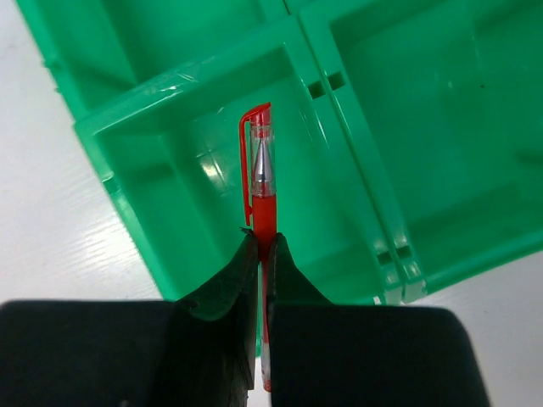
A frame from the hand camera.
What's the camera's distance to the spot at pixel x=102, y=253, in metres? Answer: 0.260
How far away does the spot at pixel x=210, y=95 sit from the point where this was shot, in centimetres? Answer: 18.5
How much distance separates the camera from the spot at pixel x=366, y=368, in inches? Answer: 1.2
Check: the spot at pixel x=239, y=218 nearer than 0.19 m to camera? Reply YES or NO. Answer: NO.
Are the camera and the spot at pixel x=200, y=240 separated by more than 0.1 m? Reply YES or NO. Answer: YES.
